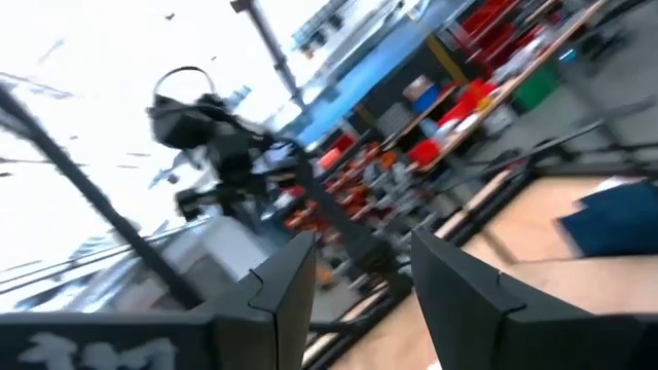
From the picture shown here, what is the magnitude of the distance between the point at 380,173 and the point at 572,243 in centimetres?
187.8

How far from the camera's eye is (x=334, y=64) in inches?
185.48

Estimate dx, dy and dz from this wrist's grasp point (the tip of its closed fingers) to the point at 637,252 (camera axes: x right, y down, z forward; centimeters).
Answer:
(27.4, 4.2, 19.6)

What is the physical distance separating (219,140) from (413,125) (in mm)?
4056

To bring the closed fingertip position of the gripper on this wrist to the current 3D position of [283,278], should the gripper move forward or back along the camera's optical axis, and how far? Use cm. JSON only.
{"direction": "back", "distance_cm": 3.8}

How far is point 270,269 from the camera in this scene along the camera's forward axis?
2.93 inches

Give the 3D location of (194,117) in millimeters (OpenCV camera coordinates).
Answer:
(-187, -95, 457)

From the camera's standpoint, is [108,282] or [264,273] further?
[108,282]

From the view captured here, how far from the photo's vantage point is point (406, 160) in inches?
99.83

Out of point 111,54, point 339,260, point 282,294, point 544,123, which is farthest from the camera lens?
point 544,123

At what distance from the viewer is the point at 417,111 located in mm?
4292

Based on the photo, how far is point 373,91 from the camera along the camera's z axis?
4660 mm

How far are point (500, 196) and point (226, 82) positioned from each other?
414.8cm

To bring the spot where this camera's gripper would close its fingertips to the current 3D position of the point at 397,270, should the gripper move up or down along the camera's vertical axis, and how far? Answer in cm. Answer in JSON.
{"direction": "down", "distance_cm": 16.3}

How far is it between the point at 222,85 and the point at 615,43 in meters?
4.595

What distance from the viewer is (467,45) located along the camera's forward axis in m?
4.163

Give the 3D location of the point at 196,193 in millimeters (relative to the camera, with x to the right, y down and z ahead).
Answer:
(-183, 9, 455)

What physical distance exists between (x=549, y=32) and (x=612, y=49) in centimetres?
201.1

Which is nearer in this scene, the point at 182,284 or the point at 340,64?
the point at 182,284

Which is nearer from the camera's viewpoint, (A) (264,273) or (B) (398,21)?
(A) (264,273)

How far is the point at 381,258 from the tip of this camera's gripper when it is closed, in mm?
618

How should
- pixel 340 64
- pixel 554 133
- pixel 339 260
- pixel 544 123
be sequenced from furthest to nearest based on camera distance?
pixel 340 64, pixel 544 123, pixel 554 133, pixel 339 260

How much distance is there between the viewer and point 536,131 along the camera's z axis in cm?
349.9

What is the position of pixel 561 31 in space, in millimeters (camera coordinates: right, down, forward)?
(1652, -1111, 2348)

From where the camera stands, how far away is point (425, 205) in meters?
2.313

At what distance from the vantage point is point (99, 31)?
8.051ft

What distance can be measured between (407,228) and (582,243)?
1948mm
